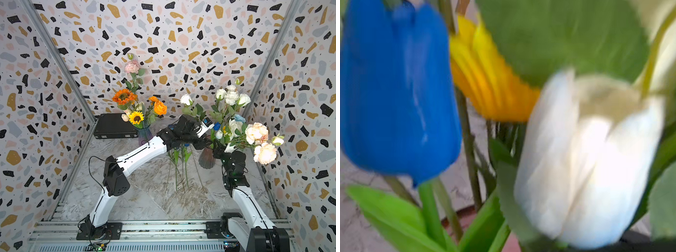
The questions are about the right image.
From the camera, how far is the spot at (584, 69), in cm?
about 8.5 cm
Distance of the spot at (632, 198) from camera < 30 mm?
no
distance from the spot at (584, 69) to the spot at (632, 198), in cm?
about 3.2 cm
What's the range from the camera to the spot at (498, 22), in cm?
about 8.5 cm
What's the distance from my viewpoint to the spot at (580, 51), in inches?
about 3.3 in
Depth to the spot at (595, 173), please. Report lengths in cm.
about 7.6 cm
